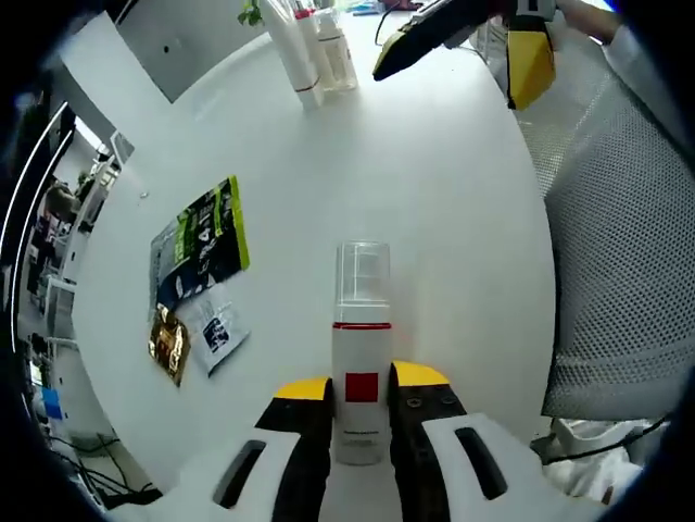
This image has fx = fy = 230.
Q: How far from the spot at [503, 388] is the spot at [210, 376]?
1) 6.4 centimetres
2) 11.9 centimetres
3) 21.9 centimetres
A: 3
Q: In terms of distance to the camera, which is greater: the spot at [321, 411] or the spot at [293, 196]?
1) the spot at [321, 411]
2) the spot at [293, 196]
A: 2
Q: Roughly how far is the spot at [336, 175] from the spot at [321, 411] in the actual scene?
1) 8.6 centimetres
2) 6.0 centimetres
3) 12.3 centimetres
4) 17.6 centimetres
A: 4
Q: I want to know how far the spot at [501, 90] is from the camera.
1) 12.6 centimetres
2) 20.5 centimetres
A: 2
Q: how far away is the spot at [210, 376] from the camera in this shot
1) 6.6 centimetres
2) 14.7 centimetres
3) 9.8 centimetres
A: 2
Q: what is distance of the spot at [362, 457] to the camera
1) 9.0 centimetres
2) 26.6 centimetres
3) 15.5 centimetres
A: 1
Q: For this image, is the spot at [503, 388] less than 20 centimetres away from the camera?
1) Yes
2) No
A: 1
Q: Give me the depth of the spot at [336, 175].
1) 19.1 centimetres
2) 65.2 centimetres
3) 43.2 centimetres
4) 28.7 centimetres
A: 1
